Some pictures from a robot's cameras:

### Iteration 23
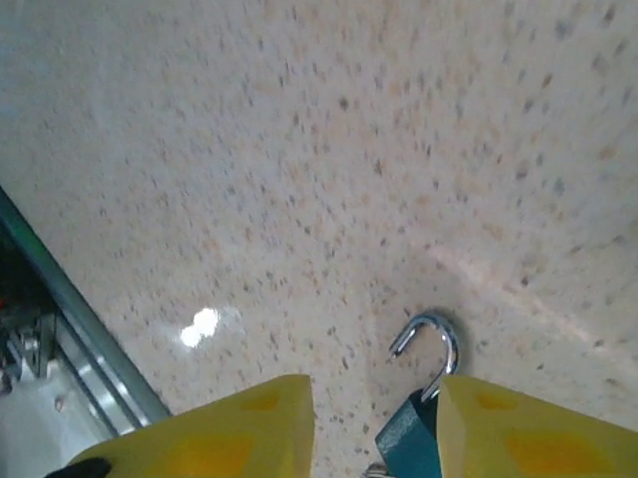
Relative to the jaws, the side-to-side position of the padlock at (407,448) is 1.0 cm right.
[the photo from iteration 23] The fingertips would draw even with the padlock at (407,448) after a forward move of 3.9 cm.

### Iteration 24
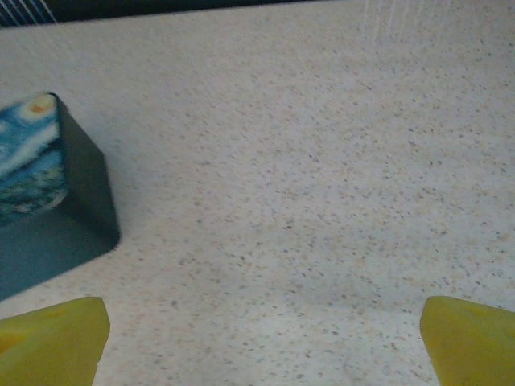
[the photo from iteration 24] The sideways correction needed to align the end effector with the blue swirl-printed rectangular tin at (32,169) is 15.8 cm left.
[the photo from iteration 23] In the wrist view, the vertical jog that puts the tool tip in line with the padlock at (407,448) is 6.0 cm down.
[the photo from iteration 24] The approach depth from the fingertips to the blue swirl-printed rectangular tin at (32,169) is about 13.3 cm.
